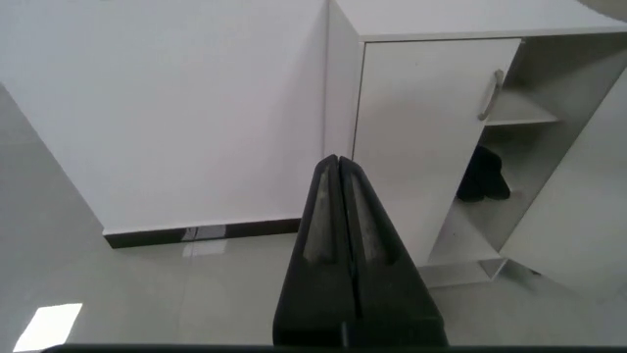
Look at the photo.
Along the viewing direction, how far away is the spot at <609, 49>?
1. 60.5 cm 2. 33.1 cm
1. 60.5 cm

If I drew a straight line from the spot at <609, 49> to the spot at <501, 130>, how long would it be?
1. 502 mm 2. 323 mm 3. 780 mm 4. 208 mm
2. 323 mm

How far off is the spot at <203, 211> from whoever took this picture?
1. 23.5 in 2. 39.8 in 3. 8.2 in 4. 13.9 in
2. 39.8 in

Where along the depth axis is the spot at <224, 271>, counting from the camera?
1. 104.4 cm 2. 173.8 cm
1. 104.4 cm

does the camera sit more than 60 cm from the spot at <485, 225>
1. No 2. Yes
2. Yes

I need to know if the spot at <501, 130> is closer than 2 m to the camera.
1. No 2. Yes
2. Yes

